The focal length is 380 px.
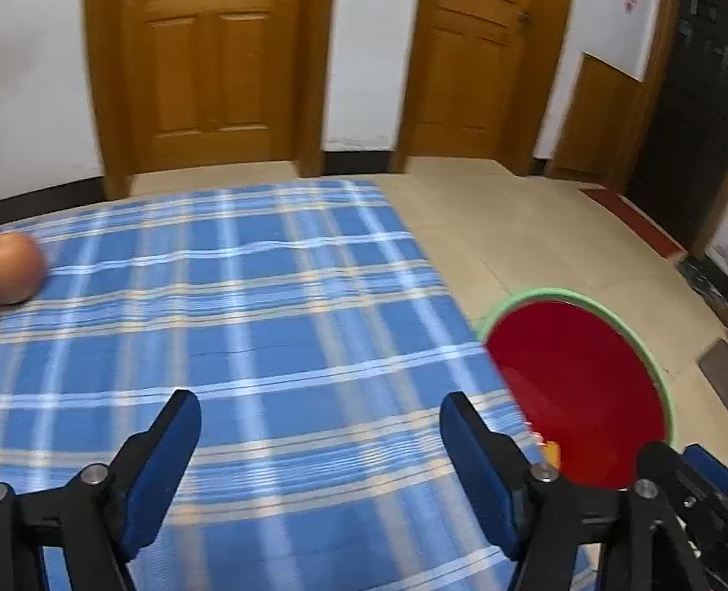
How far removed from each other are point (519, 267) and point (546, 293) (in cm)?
111.5

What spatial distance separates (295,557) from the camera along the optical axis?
168 mm

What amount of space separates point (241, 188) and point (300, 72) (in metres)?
1.34

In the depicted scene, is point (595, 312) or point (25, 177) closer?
point (595, 312)

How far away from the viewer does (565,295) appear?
386mm

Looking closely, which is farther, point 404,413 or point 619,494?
point 404,413

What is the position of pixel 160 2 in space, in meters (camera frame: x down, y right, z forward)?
(-1.235, -0.809, 1.077)

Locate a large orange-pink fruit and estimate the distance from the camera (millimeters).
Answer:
(11,267), 226 millimeters

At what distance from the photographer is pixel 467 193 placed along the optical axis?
1.82 m

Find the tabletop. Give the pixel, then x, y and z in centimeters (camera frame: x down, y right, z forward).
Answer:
(229, 356), at (4.4, -9.5, 25.8)

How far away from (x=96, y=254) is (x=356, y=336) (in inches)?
10.72

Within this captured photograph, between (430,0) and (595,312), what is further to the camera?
(430,0)

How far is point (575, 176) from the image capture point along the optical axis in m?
2.33

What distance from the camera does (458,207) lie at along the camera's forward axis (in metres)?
1.70

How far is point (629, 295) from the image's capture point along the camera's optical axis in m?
1.42

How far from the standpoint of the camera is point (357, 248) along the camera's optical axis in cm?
37.0

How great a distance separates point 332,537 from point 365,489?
3.6cm

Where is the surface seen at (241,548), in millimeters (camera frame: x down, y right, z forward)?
(137, -62, 165)

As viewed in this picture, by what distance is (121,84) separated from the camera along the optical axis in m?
1.22
